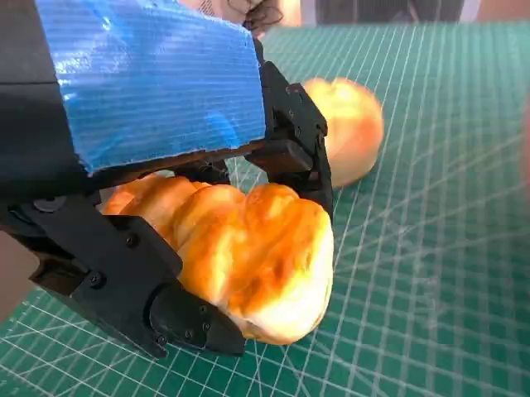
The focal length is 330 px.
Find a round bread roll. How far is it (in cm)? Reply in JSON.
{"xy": [352, 112], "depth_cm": 18.5}
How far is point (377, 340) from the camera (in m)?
0.141
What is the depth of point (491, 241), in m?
0.163
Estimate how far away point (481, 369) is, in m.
0.127
